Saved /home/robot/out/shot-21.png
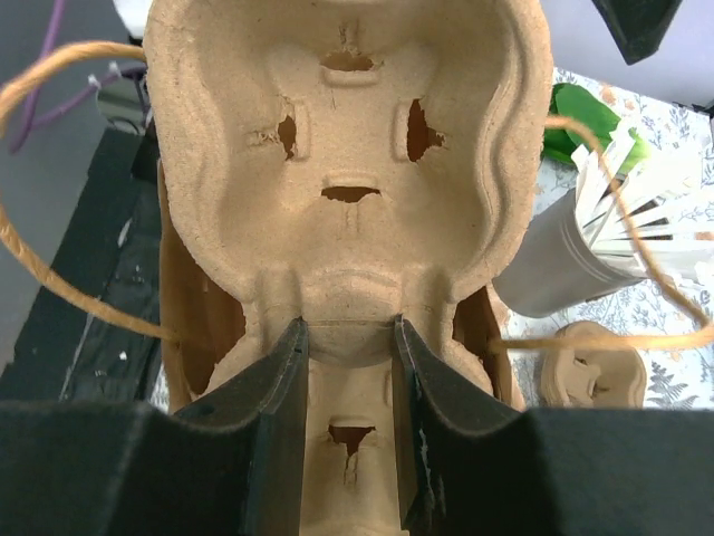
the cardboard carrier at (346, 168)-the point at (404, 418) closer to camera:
point at (404, 418)
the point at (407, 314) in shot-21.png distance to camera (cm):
14.3
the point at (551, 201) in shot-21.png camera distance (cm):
58.7
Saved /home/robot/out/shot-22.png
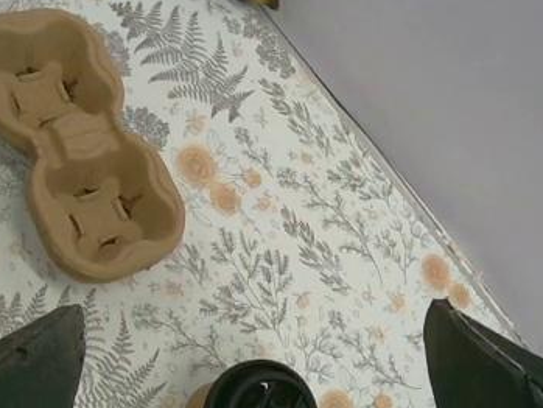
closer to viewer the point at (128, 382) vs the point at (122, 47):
point at (128, 382)
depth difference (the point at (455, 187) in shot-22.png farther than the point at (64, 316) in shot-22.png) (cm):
52.8
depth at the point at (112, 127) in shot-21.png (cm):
49.7
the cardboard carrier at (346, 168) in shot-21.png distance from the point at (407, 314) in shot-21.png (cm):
5.5
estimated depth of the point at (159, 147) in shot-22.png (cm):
55.4
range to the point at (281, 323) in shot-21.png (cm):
13.8
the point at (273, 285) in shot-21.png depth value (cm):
13.5
